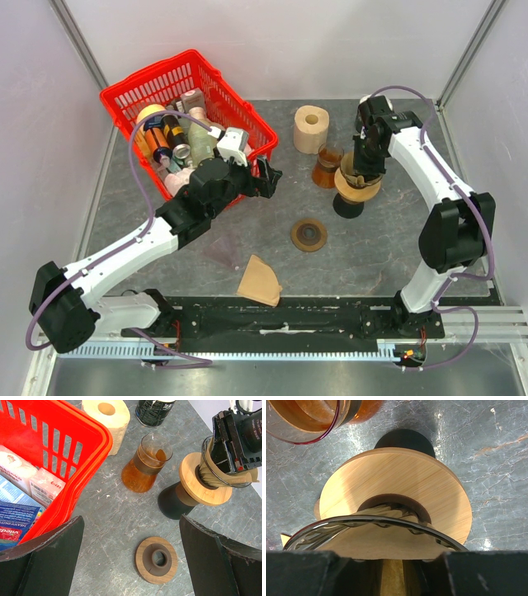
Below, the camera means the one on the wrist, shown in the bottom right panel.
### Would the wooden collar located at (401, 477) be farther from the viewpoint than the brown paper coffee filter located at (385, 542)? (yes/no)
Yes.

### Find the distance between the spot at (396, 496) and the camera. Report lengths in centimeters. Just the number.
12.4

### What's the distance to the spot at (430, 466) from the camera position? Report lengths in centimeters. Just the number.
11.1

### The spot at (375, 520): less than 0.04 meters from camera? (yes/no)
No.

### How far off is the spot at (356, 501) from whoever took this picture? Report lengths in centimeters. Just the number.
13.0

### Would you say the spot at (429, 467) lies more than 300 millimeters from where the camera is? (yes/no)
No.

